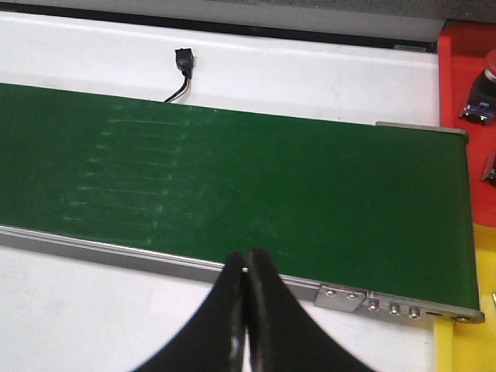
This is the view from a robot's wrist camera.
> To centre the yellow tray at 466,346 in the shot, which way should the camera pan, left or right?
right
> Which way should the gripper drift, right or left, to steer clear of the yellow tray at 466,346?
left
